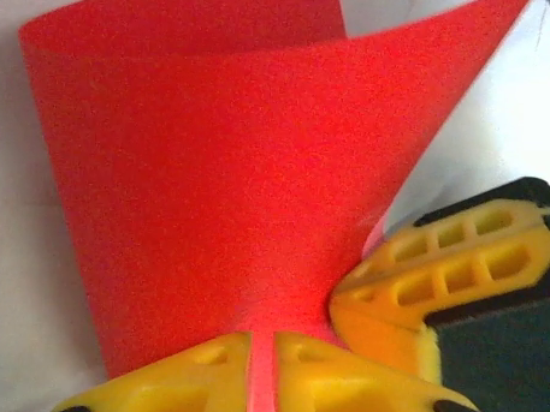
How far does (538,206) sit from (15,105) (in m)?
0.128

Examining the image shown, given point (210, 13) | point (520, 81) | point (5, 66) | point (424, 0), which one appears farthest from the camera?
point (520, 81)

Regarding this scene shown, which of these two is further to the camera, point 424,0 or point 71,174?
point 424,0

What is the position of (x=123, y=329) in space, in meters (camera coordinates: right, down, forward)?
(-0.031, 0.026, 0.098)

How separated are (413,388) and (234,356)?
0.029 m

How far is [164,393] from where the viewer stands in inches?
2.86

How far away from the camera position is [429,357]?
0.115 meters

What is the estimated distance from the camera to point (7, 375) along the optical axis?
0.285 ft

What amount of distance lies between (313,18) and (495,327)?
0.279 ft

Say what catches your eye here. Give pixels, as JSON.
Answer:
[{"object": "paper", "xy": [218, 144]}]

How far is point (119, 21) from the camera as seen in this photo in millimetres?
86

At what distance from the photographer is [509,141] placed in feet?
0.710

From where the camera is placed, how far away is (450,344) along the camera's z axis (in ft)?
0.370

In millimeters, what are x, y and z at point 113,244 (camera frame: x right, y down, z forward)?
(-32, 8, 93)

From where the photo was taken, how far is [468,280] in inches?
4.85

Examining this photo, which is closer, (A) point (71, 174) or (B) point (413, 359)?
(A) point (71, 174)

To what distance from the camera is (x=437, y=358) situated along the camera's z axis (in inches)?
4.53
